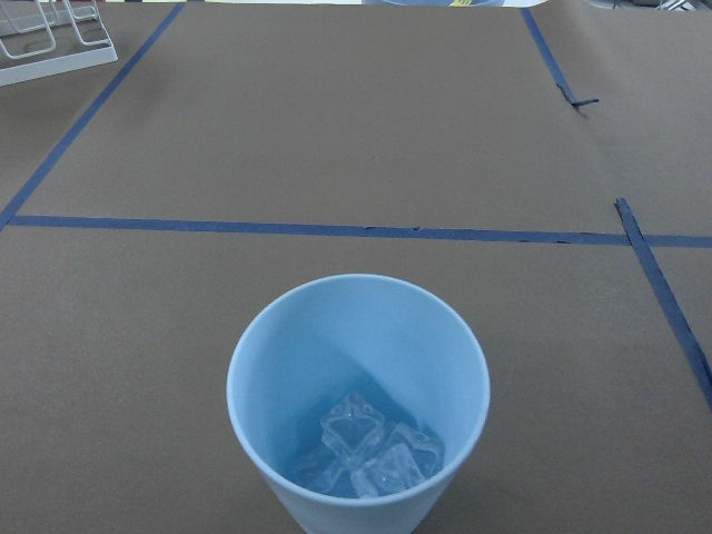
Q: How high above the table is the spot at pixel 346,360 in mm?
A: 50 millimetres
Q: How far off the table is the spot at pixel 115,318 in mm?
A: 0 millimetres
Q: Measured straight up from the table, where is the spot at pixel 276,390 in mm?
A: 56 millimetres
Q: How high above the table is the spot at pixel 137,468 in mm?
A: 0 millimetres
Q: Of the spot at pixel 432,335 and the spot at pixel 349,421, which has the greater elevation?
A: the spot at pixel 432,335
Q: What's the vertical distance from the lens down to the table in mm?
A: 216 millimetres
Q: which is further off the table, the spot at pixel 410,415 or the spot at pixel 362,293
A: the spot at pixel 362,293
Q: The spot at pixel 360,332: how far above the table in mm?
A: 62 millimetres
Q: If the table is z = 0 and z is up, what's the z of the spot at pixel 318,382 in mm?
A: 45 millimetres
